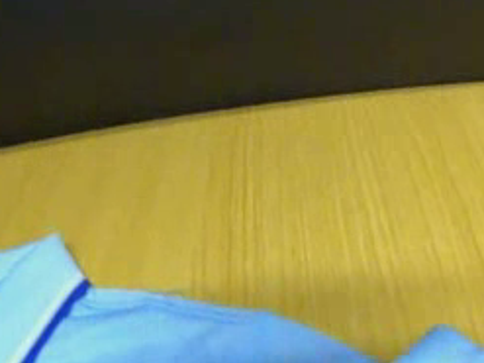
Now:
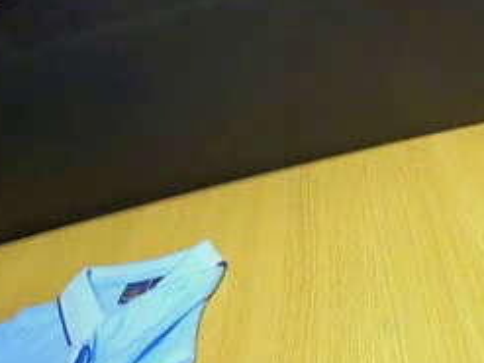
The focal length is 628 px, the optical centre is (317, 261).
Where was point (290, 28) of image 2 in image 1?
out of view
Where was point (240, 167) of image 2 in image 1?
[131, 109]
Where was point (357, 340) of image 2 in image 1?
out of view
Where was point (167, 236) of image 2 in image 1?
out of view
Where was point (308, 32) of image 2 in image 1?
out of view
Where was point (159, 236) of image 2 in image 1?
out of view
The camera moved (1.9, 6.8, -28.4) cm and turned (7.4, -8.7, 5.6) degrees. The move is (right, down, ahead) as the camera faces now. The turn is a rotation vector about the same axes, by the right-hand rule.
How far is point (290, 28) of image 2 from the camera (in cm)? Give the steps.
Match in image 1: out of view, so can't triangulate
Depth by eye: about 56.7 cm
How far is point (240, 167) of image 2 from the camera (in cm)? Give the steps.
Match in image 1: (131, 109)
Lens distortion: too large to triangulate
Depth by eye: about 68.8 cm
